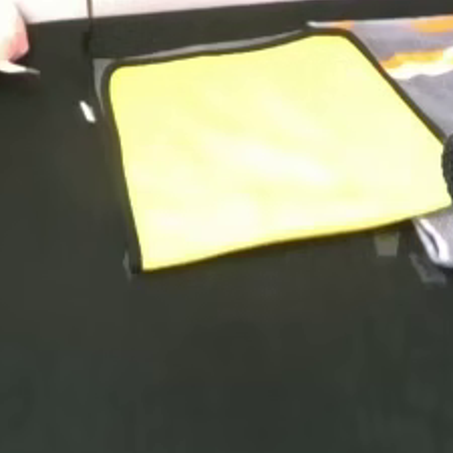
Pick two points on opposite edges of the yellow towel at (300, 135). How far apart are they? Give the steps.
Physical size ≈ 28.2 cm
Endpoints: (123, 170), (414, 114)
Apparent size = √((414 − 123)² + (170 − 114)²) = 296 px
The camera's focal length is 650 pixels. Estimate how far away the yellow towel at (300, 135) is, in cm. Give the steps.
Depth = focal length × physical size / apparent size = 650 × 28.2 / 296 = 61.9 cm
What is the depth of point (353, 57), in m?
0.689
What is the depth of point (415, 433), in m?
0.412
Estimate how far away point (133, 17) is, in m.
0.777
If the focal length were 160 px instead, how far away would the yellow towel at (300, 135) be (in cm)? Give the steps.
Depth = focal length × physical size / apparent size = 160 × 28.2 / 296 = 15.2 cm
